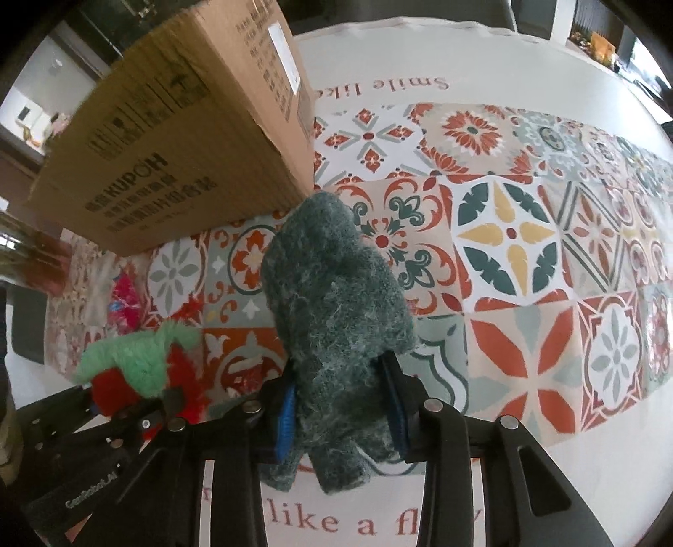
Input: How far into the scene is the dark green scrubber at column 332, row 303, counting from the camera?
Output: Roughly 9.2 centimeters.
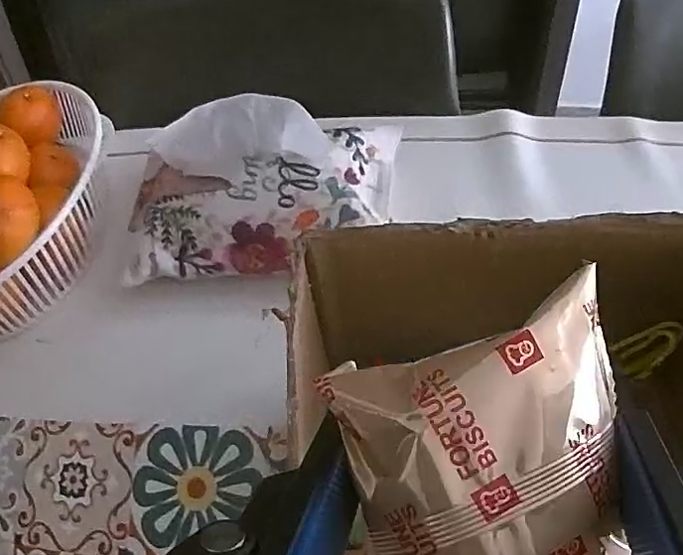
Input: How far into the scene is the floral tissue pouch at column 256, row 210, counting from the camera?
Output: Roughly 42.8 centimeters.
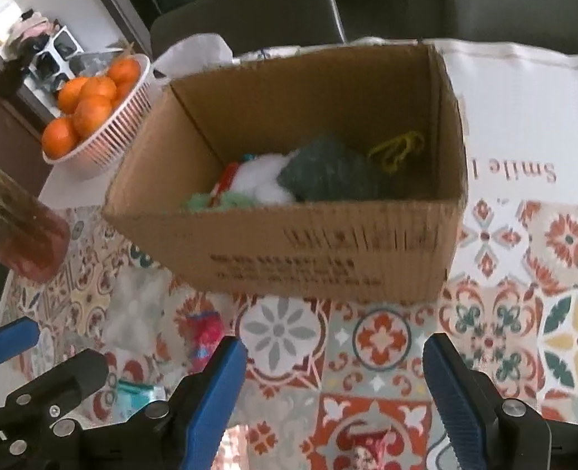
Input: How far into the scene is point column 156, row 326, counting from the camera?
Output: Roughly 35.0 centimeters.
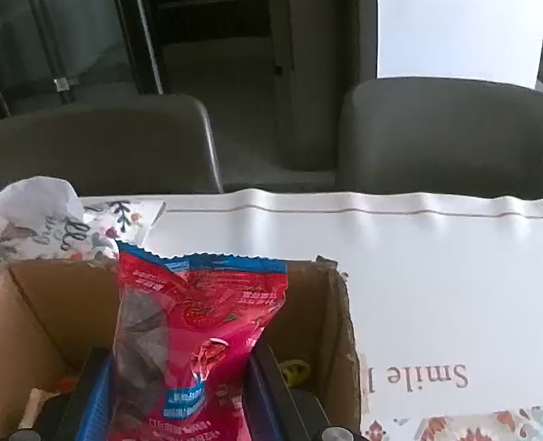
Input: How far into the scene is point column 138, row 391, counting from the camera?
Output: Roughly 10.2 centimeters.
